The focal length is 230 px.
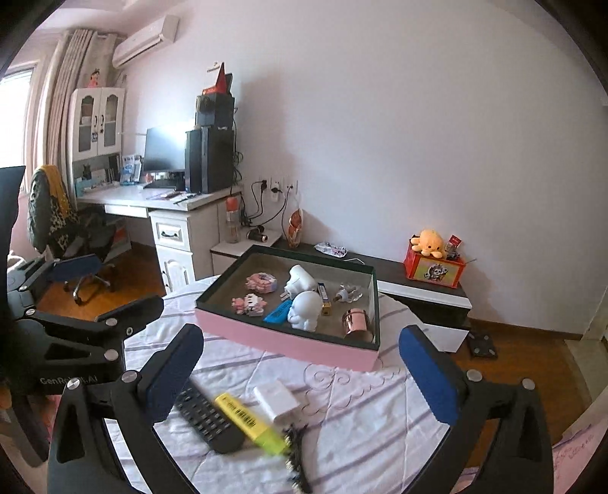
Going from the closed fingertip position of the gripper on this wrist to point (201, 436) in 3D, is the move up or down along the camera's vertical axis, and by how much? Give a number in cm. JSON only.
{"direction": "down", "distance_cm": 15.4}

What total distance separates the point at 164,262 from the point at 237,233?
463 millimetres

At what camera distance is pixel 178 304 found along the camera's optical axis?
15.52 inches

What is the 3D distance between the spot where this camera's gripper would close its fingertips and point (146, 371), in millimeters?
86

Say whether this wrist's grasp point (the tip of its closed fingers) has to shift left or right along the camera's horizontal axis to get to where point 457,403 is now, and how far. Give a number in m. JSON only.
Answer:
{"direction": "right", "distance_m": 0.053}

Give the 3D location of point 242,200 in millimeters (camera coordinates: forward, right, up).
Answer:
(1473, -369, 392)

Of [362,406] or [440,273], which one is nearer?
[362,406]

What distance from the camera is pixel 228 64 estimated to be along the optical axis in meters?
1.115

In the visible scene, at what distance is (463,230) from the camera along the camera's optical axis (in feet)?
3.825

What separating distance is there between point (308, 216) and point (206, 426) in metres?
1.307

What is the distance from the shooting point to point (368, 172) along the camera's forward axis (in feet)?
3.973

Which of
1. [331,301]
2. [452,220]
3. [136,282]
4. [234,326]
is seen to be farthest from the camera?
[136,282]

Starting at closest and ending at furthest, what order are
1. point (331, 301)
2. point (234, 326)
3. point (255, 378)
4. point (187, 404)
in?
point (187, 404), point (255, 378), point (234, 326), point (331, 301)

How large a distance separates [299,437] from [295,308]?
19.0cm

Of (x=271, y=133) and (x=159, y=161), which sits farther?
(x=159, y=161)

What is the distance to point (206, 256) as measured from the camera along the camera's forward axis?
123.1 centimetres

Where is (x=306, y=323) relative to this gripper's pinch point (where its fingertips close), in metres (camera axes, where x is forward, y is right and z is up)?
(0.224, 0.011, -0.061)

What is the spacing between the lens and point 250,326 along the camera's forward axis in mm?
316

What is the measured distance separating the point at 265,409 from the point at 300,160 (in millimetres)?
1294

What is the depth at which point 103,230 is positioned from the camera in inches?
56.24

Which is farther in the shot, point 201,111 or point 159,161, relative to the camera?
point 159,161

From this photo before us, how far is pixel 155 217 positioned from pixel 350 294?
1.087 m

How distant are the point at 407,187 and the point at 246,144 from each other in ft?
3.291

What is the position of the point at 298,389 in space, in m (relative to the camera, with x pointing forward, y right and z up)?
(0.274, -0.001, -0.169)

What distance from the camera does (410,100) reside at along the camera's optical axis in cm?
96.9

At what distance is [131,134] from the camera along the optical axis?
1530 mm

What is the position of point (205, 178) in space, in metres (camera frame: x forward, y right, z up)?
(1.133, -0.501, 0.439)
